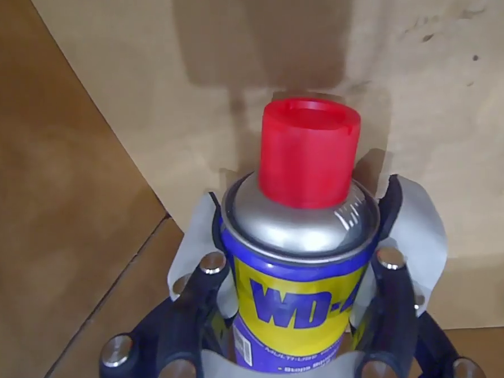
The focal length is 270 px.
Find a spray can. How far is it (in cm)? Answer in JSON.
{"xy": [298, 223], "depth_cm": 8.6}
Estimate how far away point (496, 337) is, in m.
0.18
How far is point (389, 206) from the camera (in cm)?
10.1
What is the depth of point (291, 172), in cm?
8.1
